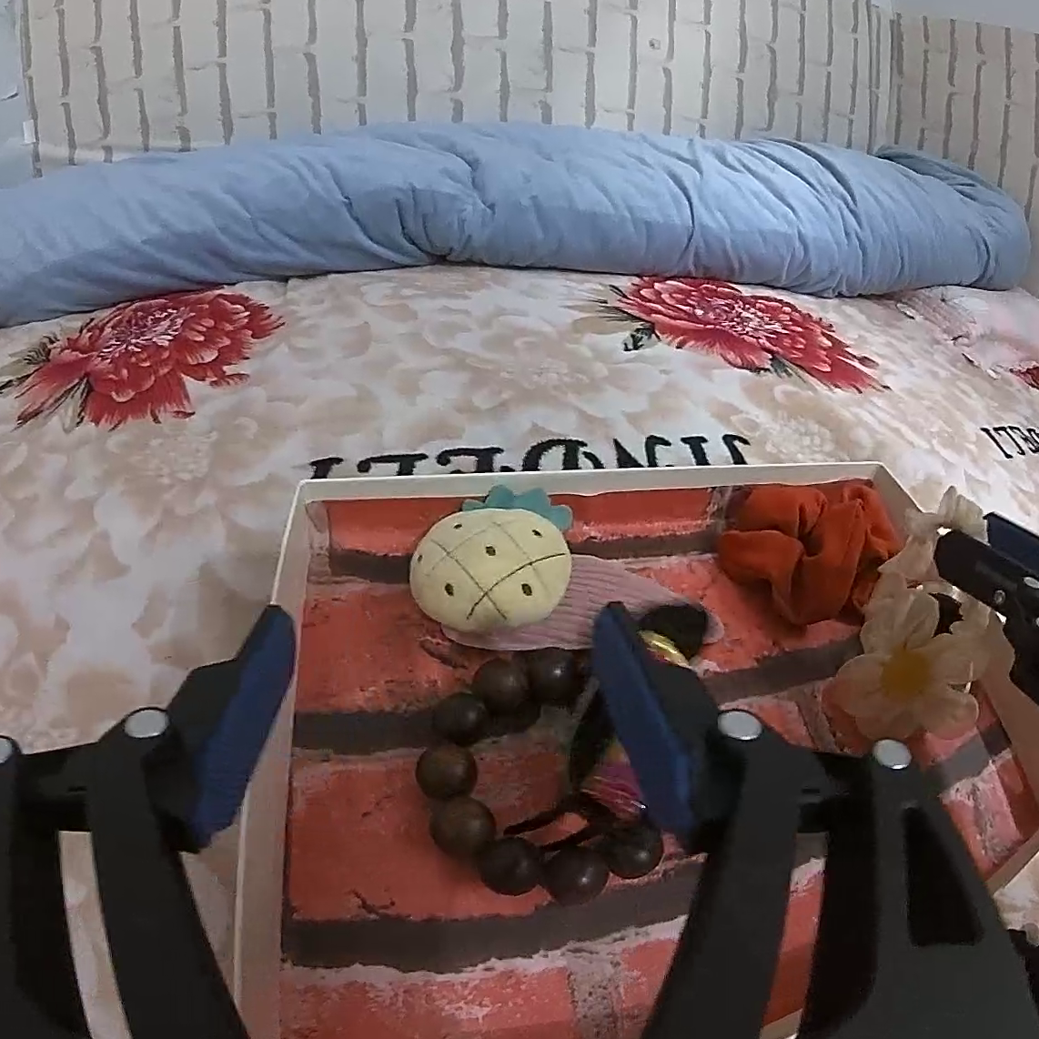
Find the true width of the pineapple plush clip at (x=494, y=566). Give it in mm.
approximately 59 mm
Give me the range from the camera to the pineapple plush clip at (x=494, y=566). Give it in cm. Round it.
approximately 19 cm
